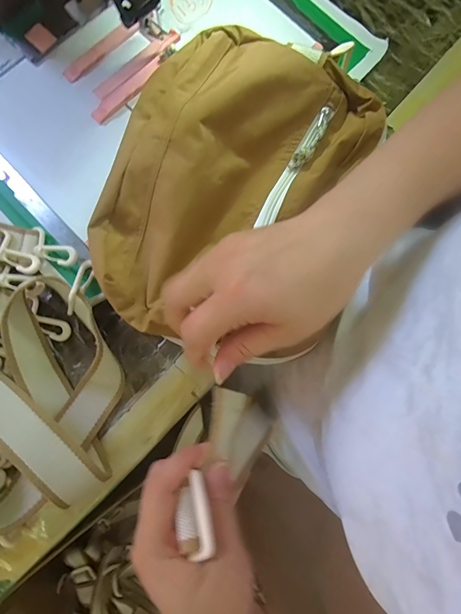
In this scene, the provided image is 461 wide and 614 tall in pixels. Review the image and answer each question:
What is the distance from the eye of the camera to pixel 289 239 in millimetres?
186

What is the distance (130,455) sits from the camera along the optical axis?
31.0 cm

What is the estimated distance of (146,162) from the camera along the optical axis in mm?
274

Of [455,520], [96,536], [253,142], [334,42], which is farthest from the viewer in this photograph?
[96,536]

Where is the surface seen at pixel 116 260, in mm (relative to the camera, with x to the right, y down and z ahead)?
(-92, -38, 278)

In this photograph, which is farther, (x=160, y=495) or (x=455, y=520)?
(x=160, y=495)

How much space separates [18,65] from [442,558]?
0.542 m

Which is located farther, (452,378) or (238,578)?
(238,578)

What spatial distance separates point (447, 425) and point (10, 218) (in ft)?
1.288

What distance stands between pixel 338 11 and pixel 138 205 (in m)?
0.347

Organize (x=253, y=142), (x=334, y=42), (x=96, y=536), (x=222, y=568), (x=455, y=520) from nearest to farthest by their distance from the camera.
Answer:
(x=455, y=520), (x=222, y=568), (x=253, y=142), (x=334, y=42), (x=96, y=536)

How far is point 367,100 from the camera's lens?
0.319 metres

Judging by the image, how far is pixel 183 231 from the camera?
0.283 metres

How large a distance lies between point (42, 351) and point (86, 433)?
8.4 cm

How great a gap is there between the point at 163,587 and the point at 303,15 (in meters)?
0.546

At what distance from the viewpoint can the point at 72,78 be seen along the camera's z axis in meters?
0.369

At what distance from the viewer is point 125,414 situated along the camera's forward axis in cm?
30.9

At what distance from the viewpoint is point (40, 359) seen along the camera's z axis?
304 mm

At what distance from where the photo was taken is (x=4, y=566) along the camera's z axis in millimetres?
297

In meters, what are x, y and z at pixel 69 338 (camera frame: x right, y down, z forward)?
(-0.150, 0.029, 0.319)

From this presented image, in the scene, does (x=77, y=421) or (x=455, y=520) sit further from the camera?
(x=77, y=421)

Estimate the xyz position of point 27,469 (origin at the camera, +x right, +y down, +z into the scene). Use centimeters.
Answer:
(-15.1, 12.0, 25.4)

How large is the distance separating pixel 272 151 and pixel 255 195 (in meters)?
0.043
